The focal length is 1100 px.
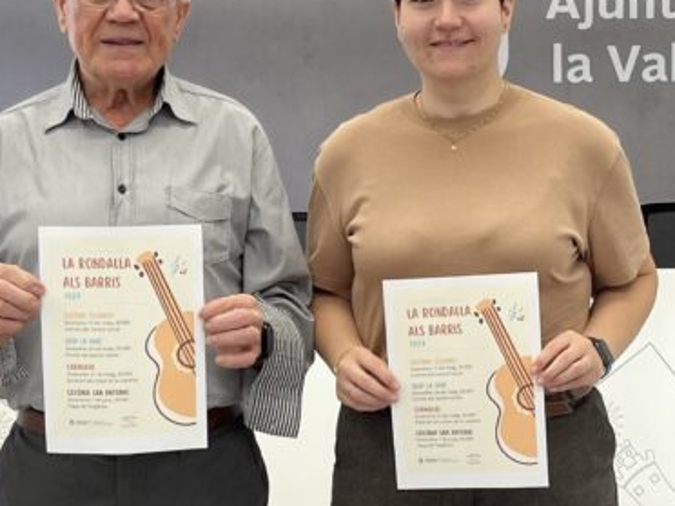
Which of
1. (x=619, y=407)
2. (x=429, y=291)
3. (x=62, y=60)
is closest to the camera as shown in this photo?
(x=429, y=291)

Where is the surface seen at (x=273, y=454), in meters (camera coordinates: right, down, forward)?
(-0.21, 0.65, 3.56)

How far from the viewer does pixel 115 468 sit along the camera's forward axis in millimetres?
1555

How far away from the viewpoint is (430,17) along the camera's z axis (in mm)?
1458

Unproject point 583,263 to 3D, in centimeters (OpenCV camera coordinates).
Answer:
(35, 2, 158)

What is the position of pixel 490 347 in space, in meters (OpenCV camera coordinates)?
(0.21, 0.13, 1.49)

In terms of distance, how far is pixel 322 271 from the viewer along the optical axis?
163 cm

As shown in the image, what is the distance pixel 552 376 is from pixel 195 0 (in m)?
4.47

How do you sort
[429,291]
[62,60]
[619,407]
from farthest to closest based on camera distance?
[62,60] → [619,407] → [429,291]

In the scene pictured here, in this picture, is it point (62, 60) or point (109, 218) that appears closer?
point (109, 218)

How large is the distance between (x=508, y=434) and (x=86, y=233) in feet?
2.05

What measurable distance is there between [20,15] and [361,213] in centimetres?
443

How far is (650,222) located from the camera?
4556mm

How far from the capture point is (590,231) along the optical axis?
156 centimetres

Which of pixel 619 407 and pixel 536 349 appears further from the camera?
pixel 619 407

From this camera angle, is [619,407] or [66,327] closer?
[66,327]

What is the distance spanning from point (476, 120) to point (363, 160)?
166 millimetres

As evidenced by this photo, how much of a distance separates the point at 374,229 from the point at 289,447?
7.06 feet

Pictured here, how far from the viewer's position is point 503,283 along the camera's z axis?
57.6 inches

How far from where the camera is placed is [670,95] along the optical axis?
5.72 metres

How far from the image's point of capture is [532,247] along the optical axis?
4.88 ft

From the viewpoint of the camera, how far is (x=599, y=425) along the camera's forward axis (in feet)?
5.12

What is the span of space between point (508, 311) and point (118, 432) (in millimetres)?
549
